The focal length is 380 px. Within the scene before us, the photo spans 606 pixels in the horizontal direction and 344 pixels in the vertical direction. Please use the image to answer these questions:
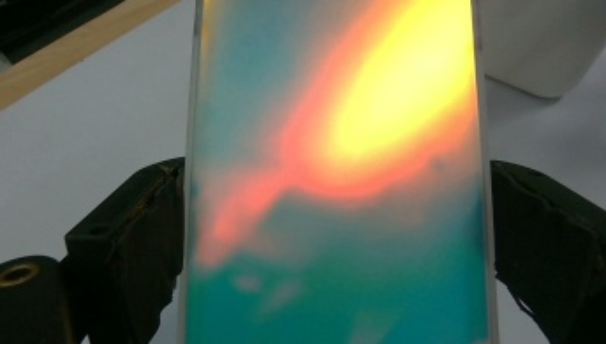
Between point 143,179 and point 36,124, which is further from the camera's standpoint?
point 36,124

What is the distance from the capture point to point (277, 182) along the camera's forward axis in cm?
8.2

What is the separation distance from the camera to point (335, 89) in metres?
0.084

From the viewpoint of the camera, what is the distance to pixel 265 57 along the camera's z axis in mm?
85

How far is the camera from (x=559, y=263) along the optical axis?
0.071 metres

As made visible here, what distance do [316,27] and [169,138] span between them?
0.756ft

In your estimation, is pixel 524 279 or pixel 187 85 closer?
pixel 524 279

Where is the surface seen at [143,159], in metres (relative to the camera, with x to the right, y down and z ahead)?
(-0.118, -0.009, 0.281)

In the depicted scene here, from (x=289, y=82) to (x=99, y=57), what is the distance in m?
0.350

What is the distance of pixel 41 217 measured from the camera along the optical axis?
0.260 m

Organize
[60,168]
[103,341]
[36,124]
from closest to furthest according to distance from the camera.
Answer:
[103,341] → [60,168] → [36,124]

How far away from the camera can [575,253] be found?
2.68 inches

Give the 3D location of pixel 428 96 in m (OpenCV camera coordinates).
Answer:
(0.027, -0.017, 0.083)

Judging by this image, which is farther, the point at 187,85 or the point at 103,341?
the point at 187,85

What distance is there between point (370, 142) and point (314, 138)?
1.2 centimetres

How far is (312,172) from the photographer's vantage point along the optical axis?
0.082 metres

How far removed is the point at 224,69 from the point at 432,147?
49 mm

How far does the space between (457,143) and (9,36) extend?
2068 mm

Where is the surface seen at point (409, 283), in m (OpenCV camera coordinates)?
(0.022, 0.023, 0.080)

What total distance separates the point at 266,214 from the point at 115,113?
0.281m

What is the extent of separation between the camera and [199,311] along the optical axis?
0.257ft

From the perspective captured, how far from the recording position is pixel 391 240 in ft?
0.265

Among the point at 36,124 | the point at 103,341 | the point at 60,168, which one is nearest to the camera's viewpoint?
the point at 103,341
